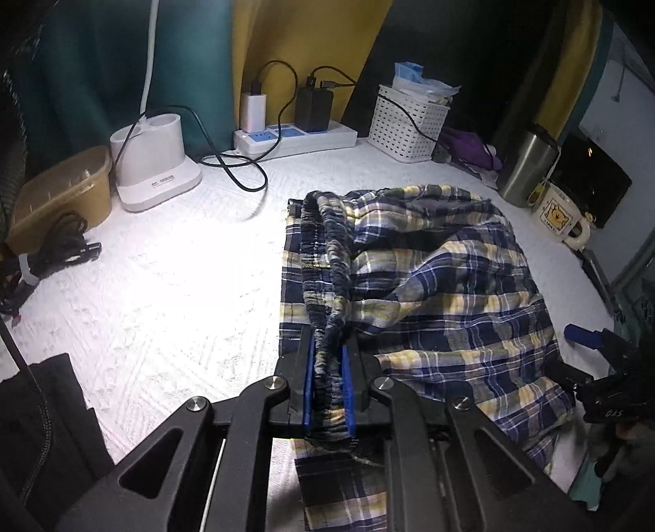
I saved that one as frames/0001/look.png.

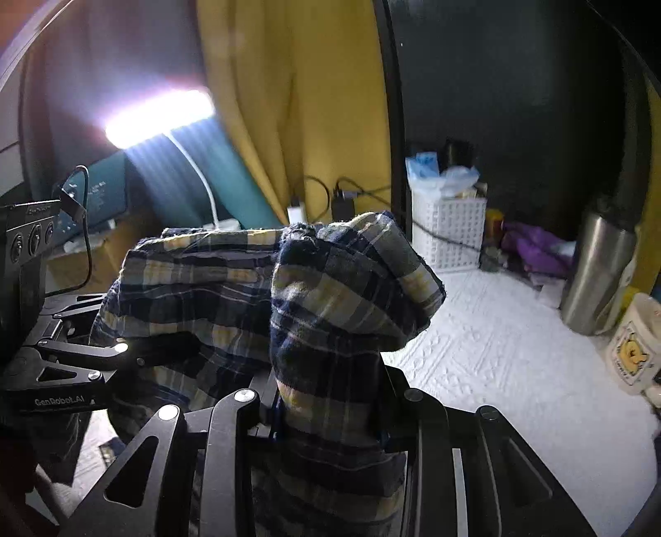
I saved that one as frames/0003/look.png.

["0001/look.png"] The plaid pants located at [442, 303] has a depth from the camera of sixteen centimetres.
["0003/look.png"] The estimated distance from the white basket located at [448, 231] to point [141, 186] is fifty-eight centimetres.
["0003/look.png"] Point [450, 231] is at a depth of thirty-two centimetres.
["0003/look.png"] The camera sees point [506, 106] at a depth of twenty-eight centimetres.
